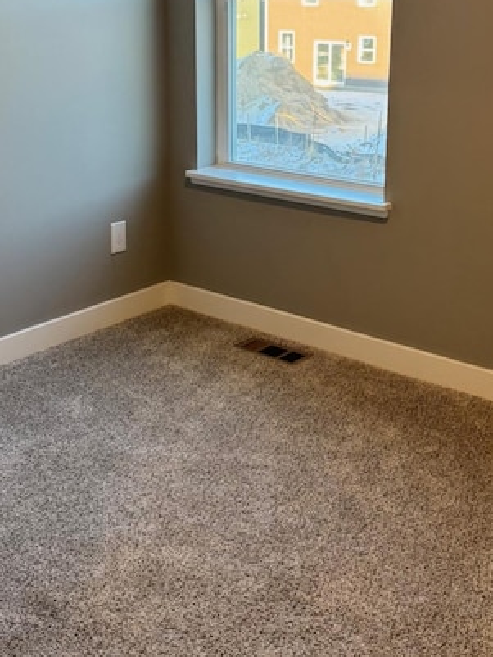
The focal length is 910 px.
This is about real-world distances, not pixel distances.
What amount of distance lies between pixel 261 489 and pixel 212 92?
1.70 metres

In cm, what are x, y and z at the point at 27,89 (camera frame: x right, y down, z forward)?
(-75, -82, 302)

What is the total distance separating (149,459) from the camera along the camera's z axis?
2.62 metres

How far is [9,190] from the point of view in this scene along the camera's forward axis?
10.1ft

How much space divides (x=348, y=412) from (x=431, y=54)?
1.15m

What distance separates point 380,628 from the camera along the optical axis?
1982 millimetres

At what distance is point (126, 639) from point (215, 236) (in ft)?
6.30

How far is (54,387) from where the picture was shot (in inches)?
120

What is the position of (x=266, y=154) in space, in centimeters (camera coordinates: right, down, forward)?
(8, -67, 347)

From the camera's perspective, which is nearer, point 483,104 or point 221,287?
point 483,104

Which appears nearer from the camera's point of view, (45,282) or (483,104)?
(483,104)

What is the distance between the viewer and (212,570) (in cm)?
215

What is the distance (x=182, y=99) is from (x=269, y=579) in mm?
2025

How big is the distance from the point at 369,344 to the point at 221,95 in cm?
113

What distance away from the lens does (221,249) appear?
3578 millimetres

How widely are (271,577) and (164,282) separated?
1860mm

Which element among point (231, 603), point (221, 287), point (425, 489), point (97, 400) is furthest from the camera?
point (221, 287)

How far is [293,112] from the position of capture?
333 centimetres

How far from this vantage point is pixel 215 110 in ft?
11.6

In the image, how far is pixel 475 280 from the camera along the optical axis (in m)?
2.92

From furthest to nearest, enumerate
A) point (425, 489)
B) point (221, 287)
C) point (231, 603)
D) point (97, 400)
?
1. point (221, 287)
2. point (97, 400)
3. point (425, 489)
4. point (231, 603)

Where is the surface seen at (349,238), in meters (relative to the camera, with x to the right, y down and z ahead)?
(0.36, -0.32, 3.18)

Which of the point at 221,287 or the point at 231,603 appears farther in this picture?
the point at 221,287
